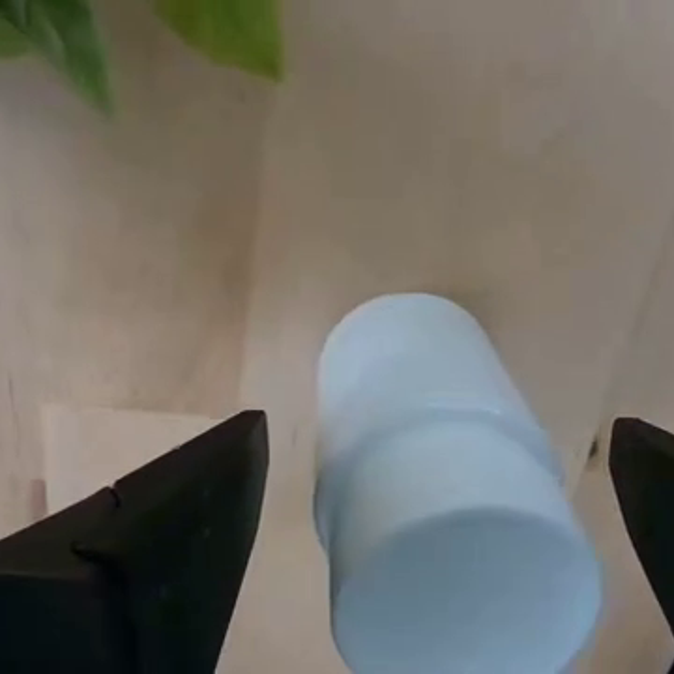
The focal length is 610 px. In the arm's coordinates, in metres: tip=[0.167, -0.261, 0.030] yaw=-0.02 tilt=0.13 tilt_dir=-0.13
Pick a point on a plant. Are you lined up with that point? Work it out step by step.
Plant: pixel (8, 27)
Spot straight below the gripper: (449, 447)
Error right in the image ≈ -0.074 m
Error up in the image ≈ 0.072 m
Image right, in the arm's axes = (cos(yaw), sin(yaw)) = (cos(-0.02), sin(-0.02)) = (1.000, -0.020)
Image up, in the arm's axes = (-sin(yaw), cos(yaw)) = (0.020, 1.000)
Move = error right × image right + error up × image up = -0.074 × (1.000, -0.020) + 0.072 × (0.020, 1.000) = (-0.073, 0.073) m
Goal = tip + move = (0.167, -0.261) + (-0.073, 0.073) = (0.094, -0.188) m
Distance to move = √((-0.073)² + 0.073²) = 0.103 m
Lined up (within 0.02 m)? 0.103 ≥ 0.02, so no
